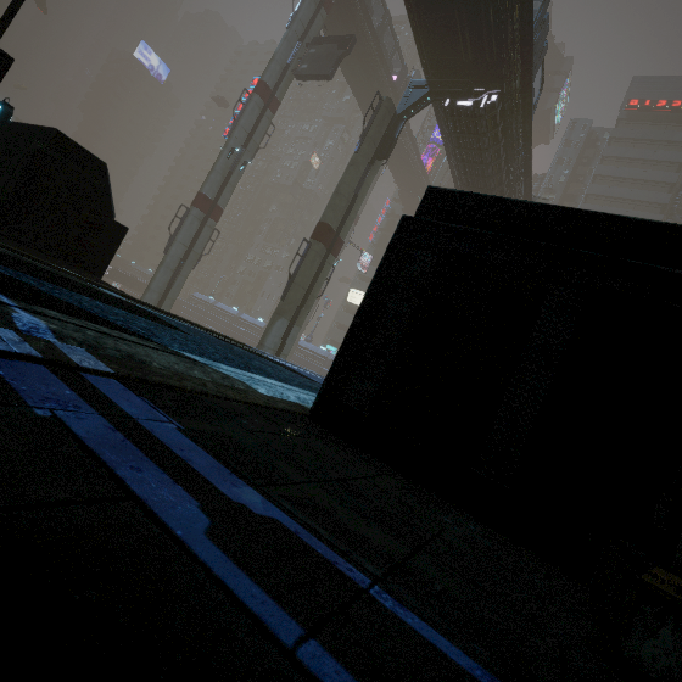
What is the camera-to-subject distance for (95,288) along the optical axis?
17.1ft

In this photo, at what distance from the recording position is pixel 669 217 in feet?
163

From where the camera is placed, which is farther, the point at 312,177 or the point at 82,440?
the point at 312,177

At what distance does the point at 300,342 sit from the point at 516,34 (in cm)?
4177

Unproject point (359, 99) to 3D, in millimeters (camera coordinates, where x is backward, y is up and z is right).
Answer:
(-43060, 27572, 2119)

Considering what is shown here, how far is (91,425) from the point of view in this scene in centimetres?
103

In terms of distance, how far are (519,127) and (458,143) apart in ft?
11.1

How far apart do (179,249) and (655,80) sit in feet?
218

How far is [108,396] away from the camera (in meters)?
1.31

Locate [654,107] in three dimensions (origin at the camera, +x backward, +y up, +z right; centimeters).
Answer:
(-5015, 3079, 4126)

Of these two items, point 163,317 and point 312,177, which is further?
point 312,177

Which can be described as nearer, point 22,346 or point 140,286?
point 22,346

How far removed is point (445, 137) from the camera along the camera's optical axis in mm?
24922

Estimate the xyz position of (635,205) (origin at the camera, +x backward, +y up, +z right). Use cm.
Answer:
(-4922, 1743, 3751)

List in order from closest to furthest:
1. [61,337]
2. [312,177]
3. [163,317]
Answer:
[61,337] → [163,317] → [312,177]

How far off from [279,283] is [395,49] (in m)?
45.4

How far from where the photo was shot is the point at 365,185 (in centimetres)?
2190

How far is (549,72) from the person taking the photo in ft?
215

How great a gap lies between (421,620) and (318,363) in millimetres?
51743

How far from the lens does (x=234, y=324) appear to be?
2343 inches

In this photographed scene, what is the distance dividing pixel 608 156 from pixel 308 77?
153ft

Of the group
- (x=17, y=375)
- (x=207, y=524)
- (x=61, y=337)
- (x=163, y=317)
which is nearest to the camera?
(x=207, y=524)

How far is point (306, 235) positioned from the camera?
76450mm
